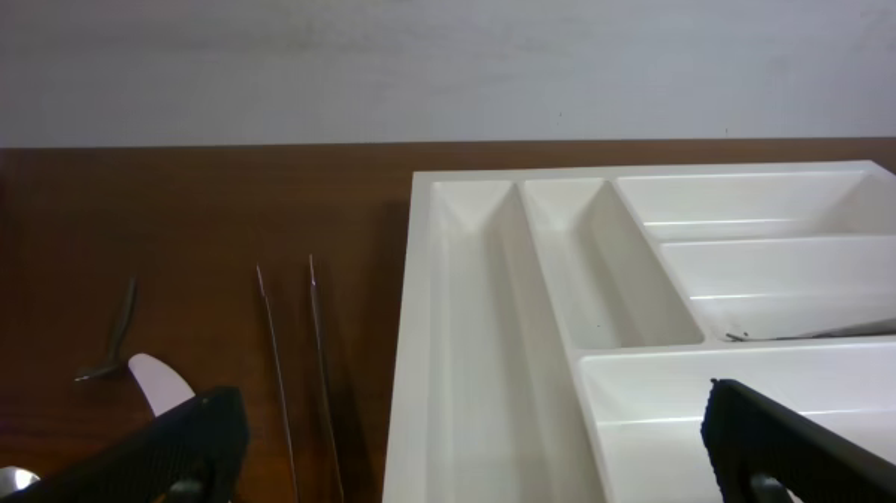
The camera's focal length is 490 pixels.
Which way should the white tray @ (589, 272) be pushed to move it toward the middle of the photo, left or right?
Left

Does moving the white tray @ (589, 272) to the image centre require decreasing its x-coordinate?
Yes

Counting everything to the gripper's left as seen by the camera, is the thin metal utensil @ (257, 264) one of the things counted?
Yes

